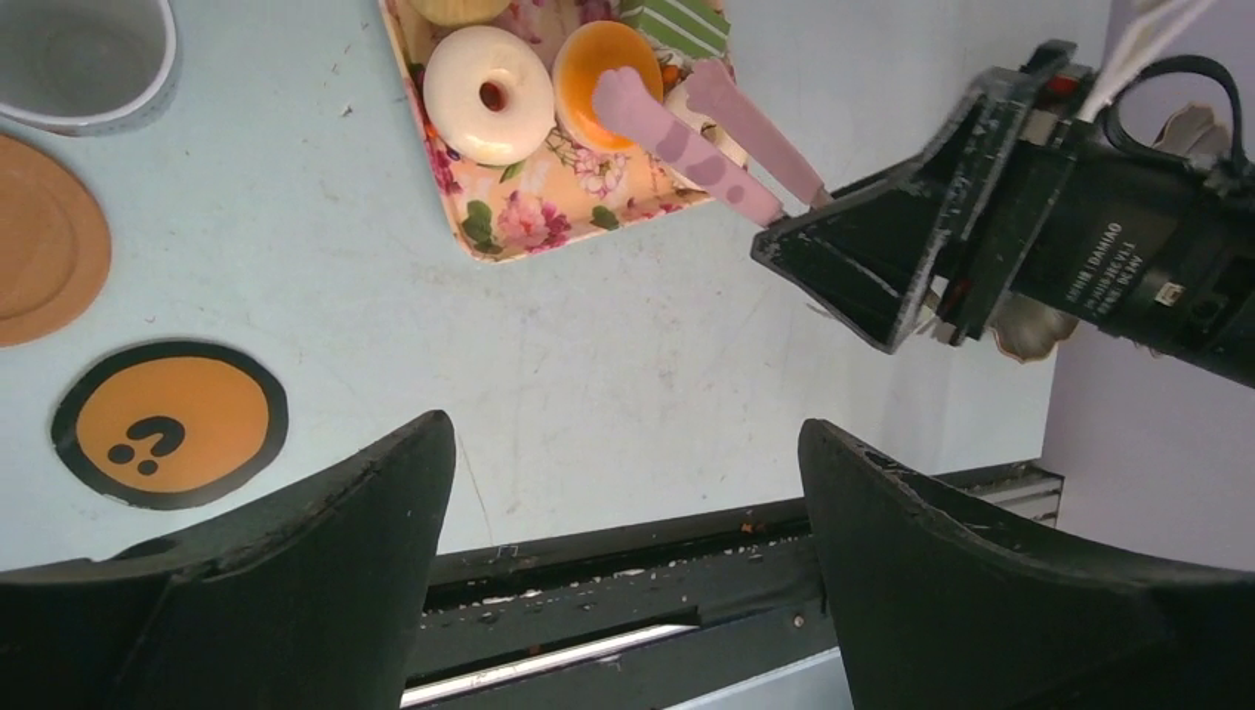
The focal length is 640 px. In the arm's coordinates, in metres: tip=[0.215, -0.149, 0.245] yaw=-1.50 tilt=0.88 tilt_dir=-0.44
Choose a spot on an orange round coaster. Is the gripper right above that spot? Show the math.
Orange round coaster: at (54, 228)
Where the gripper would land: (406, 335)
Gap right in the picture ≈ -0.142 m
Gap up in the picture ≈ 0.055 m
Picture right, in the arm's axes = (cos(yaw), sin(yaw)) = (cos(-1.50), sin(-1.50)) = (0.071, -0.997)
Picture up, in the arm's axes = (-sin(yaw), cos(yaw)) = (0.997, 0.071)
Move = gap right × picture right + gap up × picture up = -0.142 × (0.071, -0.997) + 0.055 × (0.997, 0.071) = (0.045, 0.145) m
Target = tip + move = (0.215, -0.149) + (0.045, 0.145) = (0.260, -0.004) m
Distance to move = √(0.045² + 0.145²) = 0.152 m
Lined up (within 0.02 m)? 0.152 ≥ 0.02, so no
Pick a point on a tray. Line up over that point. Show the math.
Tray: at (524, 207)
Where the gripper would land: (406, 335)
Gap right in the picture ≈ 0.070 m
Gap up in the picture ≈ 0.072 m
Picture right, in the arm's axes = (cos(yaw), sin(yaw)) = (cos(-1.50), sin(-1.50)) = (0.071, -0.997)
Picture up, in the arm's axes = (-sin(yaw), cos(yaw)) = (0.997, 0.071)
Move = gap right × picture right + gap up × picture up = 0.070 × (0.071, -0.997) + 0.072 × (0.997, 0.071) = (0.077, -0.065) m
Target = tip + move = (0.215, -0.149) + (0.077, -0.065) = (0.292, -0.214) m
Distance to move = √(0.077² + (-0.065)²) = 0.101 m
Lined up already (within 0.02 m)? 0.101 ≥ 0.02, so no
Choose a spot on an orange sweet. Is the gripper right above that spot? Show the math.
Orange sweet: at (603, 48)
Where the gripper would land: (406, 335)
Gap right in the picture ≈ 0.104 m
Gap up in the picture ≈ 0.158 m
Picture right, in the arm's axes = (cos(yaw), sin(yaw)) = (cos(-1.50), sin(-1.50)) = (0.071, -0.997)
Picture up, in the arm's axes = (-sin(yaw), cos(yaw)) = (0.997, 0.071)
Move = gap right × picture right + gap up × picture up = 0.104 × (0.071, -0.997) + 0.158 × (0.997, 0.071) = (0.165, -0.092) m
Target = tip + move = (0.215, -0.149) + (0.165, -0.092) = (0.380, -0.241) m
Distance to move = √(0.165² + (-0.092)²) = 0.189 m
Lined up (within 0.02 m)? 0.189 ≥ 0.02, so no
